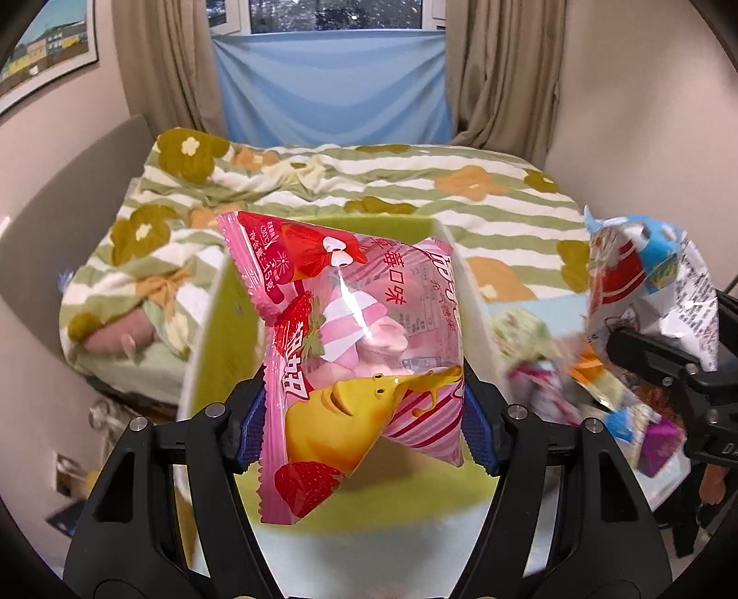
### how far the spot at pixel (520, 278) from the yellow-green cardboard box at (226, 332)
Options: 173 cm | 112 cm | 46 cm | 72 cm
72 cm

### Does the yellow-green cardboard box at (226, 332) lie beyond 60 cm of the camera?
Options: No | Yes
No

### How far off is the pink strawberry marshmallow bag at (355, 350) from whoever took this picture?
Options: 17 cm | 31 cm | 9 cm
9 cm

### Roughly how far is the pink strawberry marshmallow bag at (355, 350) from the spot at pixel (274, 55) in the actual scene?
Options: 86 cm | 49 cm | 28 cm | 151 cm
151 cm

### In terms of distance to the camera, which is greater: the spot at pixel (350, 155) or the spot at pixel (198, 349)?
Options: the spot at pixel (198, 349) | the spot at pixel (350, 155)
the spot at pixel (350, 155)

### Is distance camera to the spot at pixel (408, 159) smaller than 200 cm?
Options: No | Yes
Yes

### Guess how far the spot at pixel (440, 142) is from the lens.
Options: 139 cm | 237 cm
139 cm

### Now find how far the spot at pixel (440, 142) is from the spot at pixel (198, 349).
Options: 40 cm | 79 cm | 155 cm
155 cm

